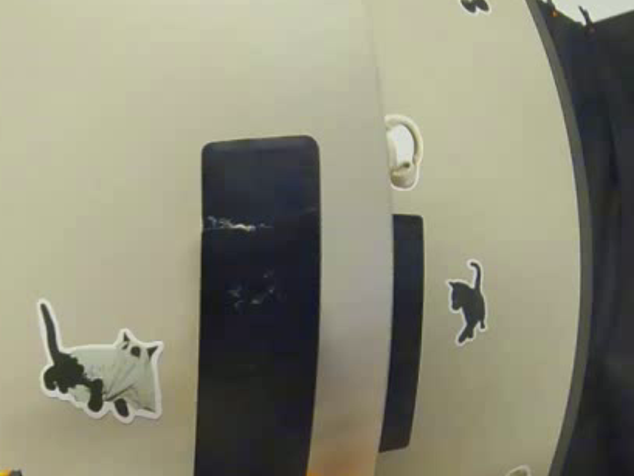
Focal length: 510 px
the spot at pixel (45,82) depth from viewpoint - 15.1 centimeters
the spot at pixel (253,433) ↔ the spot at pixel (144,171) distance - 9.5 centimeters
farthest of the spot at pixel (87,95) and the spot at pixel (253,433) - the spot at pixel (87,95)
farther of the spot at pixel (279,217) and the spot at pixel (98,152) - the spot at pixel (98,152)
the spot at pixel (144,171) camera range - 14.7 centimeters
